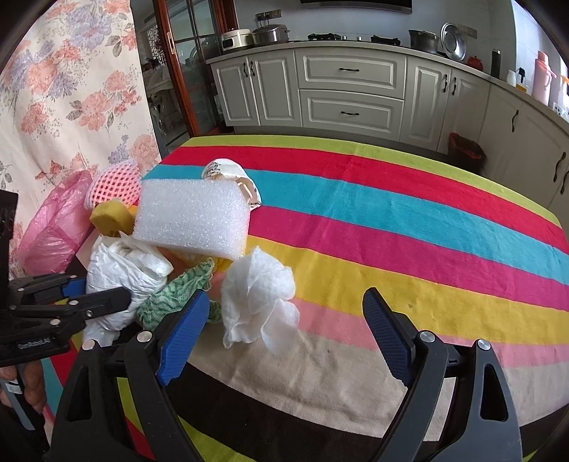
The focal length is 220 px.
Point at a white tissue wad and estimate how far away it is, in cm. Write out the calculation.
Position in the image: (258, 286)
Edges: (258, 247), (261, 337)
Size in the image = sqrt((261 - 258)^2 + (337 - 247)^2) = 90 px
Real size ≈ 5.6 cm
Depth = focal length * real size / size in the image = 220 * 5.6 / 90 = 13.7 cm
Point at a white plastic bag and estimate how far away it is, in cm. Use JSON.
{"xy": [121, 262], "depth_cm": 13.2}
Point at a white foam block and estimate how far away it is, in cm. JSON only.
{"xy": [192, 215], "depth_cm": 14.1}
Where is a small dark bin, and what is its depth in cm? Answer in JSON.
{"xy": [467, 156], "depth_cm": 89.9}
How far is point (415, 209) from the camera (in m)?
0.209
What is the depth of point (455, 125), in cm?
98.4
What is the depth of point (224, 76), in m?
1.414
